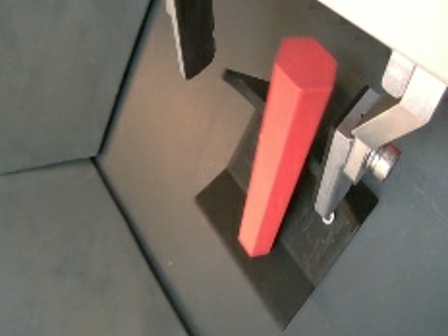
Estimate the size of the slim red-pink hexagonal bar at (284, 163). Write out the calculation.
Actual span ≈ 14.8 cm
Edge pixels: (264, 253), (312, 40)
Span in pixels = √((312 − 264)² + (253 − 40)²) = 218 px
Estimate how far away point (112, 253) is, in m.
0.379
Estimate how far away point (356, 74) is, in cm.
23.8
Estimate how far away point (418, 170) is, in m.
0.220
